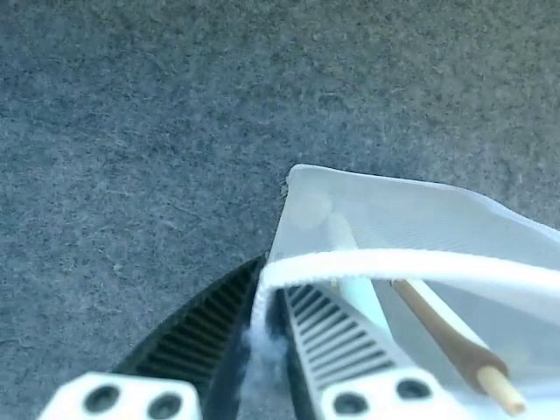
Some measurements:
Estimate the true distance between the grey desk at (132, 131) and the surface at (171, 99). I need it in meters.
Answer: 0.035 meters
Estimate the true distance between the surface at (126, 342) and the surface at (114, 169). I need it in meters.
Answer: 0.119 meters
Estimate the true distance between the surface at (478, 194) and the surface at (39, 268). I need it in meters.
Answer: 0.317 meters
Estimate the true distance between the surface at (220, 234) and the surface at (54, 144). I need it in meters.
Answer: 0.126 meters
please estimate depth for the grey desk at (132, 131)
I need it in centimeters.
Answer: 27.3 centimeters
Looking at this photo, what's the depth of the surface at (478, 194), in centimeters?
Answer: 29.9 centimeters
